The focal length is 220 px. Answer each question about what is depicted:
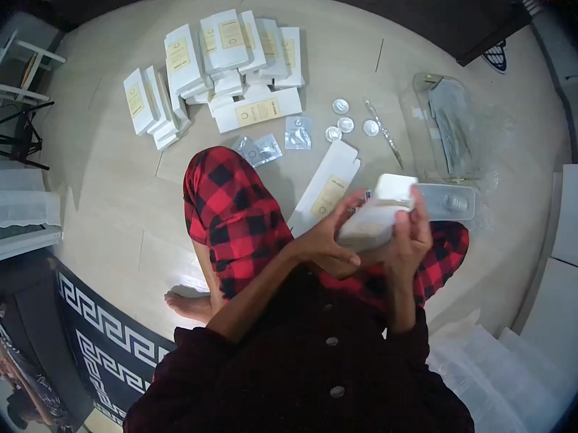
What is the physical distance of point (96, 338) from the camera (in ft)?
1.818

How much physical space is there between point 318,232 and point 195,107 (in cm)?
43.4

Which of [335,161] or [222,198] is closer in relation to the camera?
[222,198]

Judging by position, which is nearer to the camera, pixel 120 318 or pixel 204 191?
pixel 204 191

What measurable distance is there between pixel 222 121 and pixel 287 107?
0.503 feet

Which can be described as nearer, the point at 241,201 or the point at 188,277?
the point at 241,201

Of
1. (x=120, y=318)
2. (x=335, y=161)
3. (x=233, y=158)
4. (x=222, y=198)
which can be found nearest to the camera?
(x=222, y=198)

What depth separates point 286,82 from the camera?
1.437 ft

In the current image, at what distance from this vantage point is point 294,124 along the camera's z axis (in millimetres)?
480

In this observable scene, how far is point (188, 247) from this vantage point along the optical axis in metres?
0.513

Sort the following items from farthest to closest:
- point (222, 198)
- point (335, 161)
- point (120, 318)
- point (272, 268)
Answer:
point (120, 318) → point (335, 161) → point (222, 198) → point (272, 268)

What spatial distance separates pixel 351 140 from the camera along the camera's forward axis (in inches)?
18.79

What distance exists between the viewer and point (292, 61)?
0.430 m

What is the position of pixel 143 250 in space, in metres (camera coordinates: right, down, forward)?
(-0.404, 0.093, 0.514)

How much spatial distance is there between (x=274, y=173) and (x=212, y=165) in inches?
6.03

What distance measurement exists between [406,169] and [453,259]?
243mm

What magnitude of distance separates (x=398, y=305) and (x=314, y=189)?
303 mm

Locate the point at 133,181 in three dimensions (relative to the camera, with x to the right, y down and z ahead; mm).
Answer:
(-429, -99, 497)

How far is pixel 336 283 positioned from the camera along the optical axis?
1.379 feet

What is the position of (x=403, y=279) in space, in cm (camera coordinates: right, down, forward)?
(16.5, 8.8, 27.8)

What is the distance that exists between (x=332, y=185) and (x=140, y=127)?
18.39 inches

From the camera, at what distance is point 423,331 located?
307mm

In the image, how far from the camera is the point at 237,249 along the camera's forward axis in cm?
38.1
